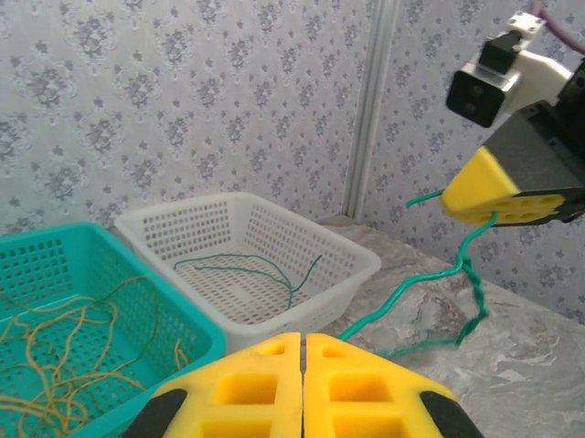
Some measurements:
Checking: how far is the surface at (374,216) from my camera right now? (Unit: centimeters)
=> 95.4 cm
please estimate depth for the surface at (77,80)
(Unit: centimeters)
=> 47.3 cm
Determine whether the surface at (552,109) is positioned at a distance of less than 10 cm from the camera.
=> no
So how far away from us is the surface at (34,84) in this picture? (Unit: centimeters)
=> 44.5 cm
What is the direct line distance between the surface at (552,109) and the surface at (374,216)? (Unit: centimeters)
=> 74.3 cm
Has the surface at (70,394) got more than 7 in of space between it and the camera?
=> yes
